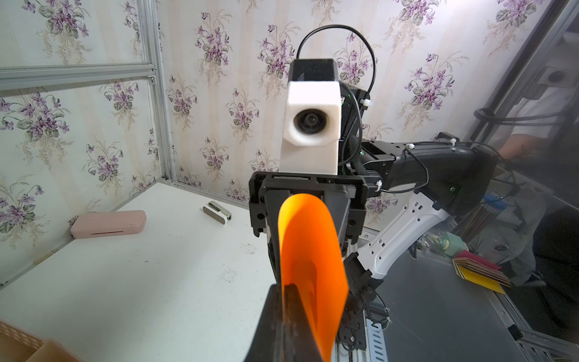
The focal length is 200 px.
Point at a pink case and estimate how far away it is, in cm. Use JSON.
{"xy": [95, 224], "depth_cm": 57.2}
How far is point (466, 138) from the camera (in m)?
0.60
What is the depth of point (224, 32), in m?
0.63
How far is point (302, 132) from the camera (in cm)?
12.8
